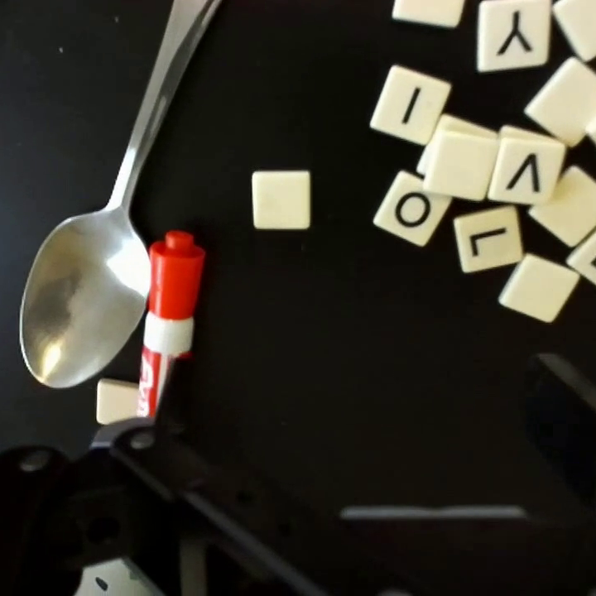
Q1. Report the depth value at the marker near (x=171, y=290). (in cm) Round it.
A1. 20 centimeters

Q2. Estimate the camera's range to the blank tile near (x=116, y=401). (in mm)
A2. 235 millimeters

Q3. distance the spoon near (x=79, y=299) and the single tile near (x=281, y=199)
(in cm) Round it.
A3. 8 centimeters

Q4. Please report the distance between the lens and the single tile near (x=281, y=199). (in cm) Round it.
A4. 20 centimeters

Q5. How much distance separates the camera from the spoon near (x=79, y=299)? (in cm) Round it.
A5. 21 centimeters

